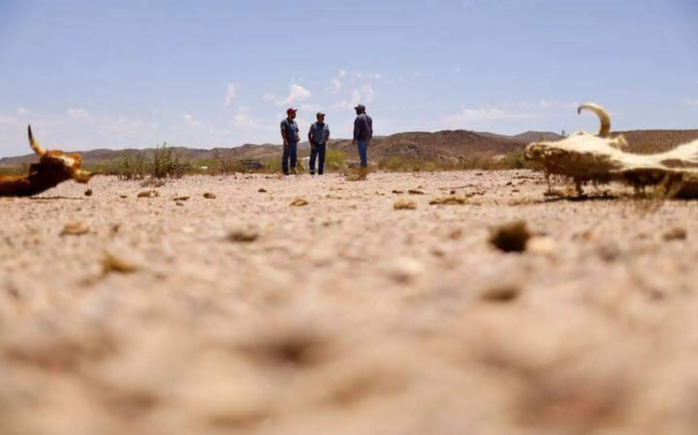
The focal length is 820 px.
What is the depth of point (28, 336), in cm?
238.8
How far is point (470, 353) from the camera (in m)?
2.311
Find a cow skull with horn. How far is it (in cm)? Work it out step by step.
Pixel: (580, 151)
Endpoints: (525, 159), (625, 139)
Size in the image = sqrt((625 - 525)**2 + (159 - 139)**2) = 102 px
Actual size ~ 45.0 cm
Distance = focal length * actual size / size in the image = 820 * 45.0 / 102 = 361.8 cm
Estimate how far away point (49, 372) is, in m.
2.321
